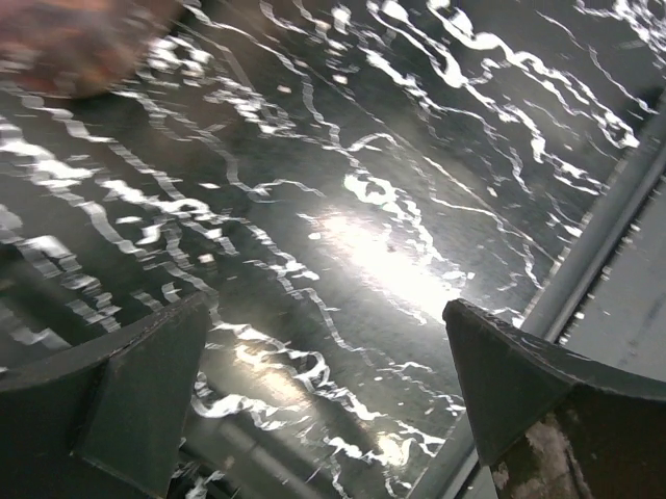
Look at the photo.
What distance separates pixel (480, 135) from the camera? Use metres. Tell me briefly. Around 0.363 meters.
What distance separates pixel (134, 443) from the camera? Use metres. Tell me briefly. Around 0.096 meters.
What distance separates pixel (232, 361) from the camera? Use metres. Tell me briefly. Around 0.333 meters.
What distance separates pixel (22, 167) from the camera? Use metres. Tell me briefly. Around 0.316 meters.
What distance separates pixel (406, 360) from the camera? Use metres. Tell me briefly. Around 0.351 meters.
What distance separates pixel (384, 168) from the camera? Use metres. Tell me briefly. Around 0.351 meters.
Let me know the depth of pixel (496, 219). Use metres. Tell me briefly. Its depth is about 0.363 meters.
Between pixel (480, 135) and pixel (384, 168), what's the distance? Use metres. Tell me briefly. Approximately 0.094 meters.
